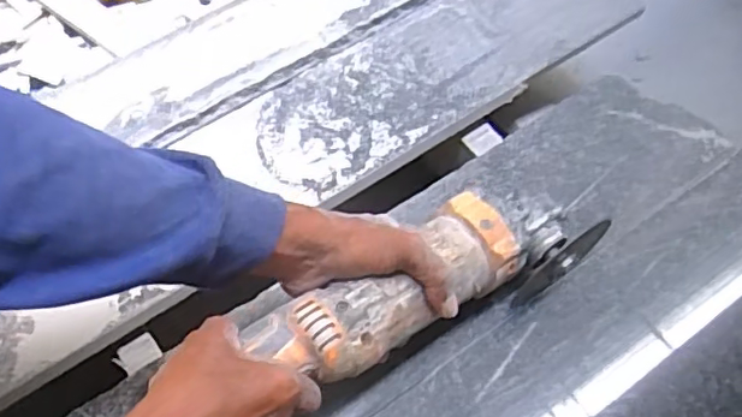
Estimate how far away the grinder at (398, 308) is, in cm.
50.8
